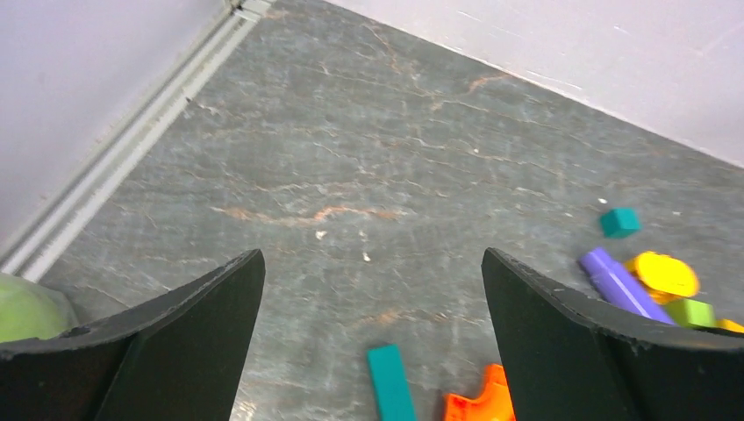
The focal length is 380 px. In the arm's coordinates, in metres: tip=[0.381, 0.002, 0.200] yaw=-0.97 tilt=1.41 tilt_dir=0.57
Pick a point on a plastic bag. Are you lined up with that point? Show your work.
Plastic bag: pixel (37, 313)
Going straight down, the gripper lands at: (331, 347)
Gap right in the picture ≈ -0.185 m
Gap up in the picture ≈ 0.004 m
Picture right, in the arm's axes = (cos(yaw), sin(yaw)) = (cos(-0.97), sin(-0.97)) = (0.565, -0.825)
Picture up, in the arm's axes = (-sin(yaw), cos(yaw)) = (0.825, 0.565)
Move = gap right * picture right + gap up * picture up = -0.185 * (0.565, -0.825) + 0.004 * (0.825, 0.565) = (-0.101, 0.155) m
Target = tip + move = (0.381, 0.002) + (-0.101, 0.155) = (0.280, 0.157) m
Length of the move = sqrt((-0.101)^2 + 0.155^2) = 0.185 m
Lined up (within 0.02 m)? 0.185 >= 0.02, so no
